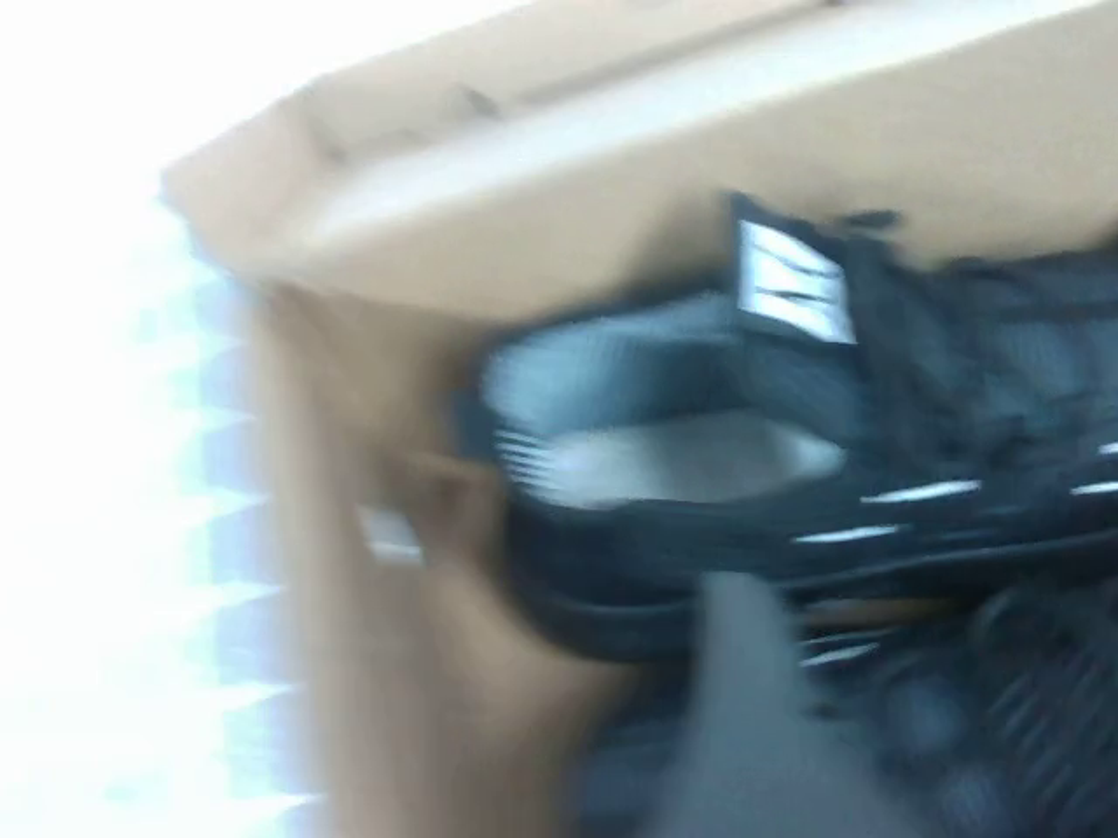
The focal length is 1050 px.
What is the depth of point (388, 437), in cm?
36.9
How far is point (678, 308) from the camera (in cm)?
33.5
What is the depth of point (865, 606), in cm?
31.1
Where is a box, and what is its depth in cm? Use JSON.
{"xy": [393, 227], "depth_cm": 31.9}
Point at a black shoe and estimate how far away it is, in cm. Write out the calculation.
Pixel: (883, 428)
Opposite edges: (775, 214), (843, 594)
Apparent size = √((843 − 775)² + (594 − 214)²) = 386 px
Actual size ≈ 11.3 cm
Depth = focal length × actual size / apparent size = 1050 × 11.3 / 386 = 30.7 cm
